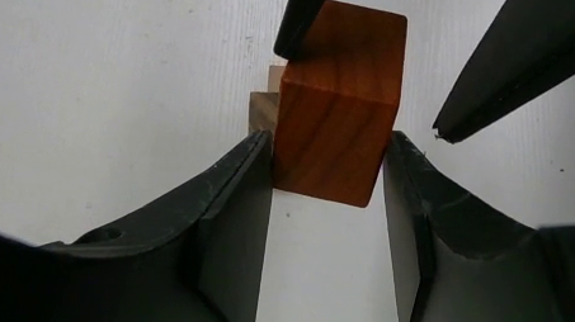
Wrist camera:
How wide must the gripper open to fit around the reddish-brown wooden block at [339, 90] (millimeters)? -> 29 mm
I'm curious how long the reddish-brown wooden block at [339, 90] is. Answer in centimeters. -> 5.8 cm
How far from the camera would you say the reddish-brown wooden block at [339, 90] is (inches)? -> 4.8 in
